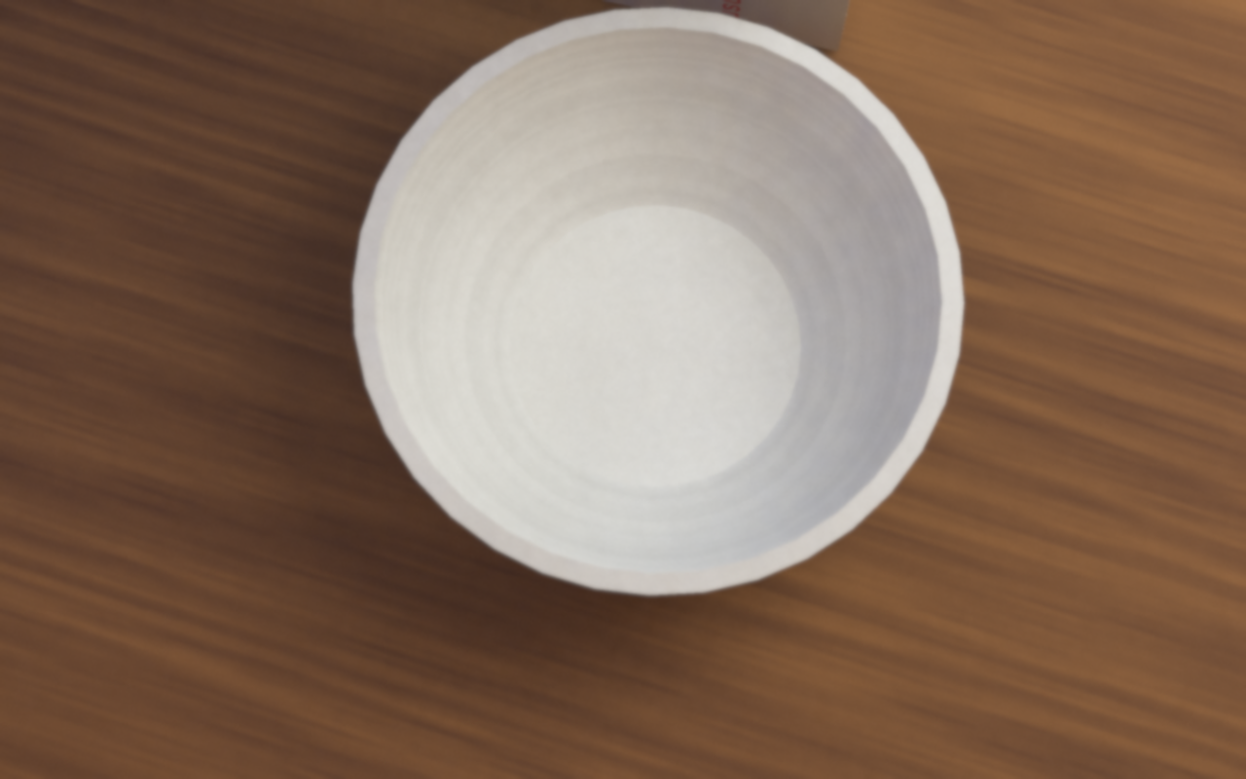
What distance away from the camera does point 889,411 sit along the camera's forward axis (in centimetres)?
39.7

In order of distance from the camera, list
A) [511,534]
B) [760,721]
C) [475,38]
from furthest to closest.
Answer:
[475,38] > [760,721] > [511,534]

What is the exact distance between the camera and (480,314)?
41.4 cm

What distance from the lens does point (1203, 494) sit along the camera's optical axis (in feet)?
1.363

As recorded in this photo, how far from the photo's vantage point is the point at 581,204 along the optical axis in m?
0.420

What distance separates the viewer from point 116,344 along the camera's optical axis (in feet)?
1.378

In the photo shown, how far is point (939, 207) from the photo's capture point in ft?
1.290

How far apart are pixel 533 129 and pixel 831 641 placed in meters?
0.088

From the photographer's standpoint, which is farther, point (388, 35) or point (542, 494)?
point (388, 35)

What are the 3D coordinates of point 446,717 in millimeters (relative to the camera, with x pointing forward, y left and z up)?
(406, 26, -48)

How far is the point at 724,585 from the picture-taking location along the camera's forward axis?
380 mm

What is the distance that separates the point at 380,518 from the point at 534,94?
0.067 metres

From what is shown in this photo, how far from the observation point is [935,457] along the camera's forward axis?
416 millimetres

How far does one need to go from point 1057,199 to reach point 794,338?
48 millimetres

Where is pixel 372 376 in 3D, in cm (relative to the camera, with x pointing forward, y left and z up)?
(38.7, 3.5, 0.2)

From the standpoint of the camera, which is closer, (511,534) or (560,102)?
(511,534)

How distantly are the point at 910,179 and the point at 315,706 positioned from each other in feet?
0.380
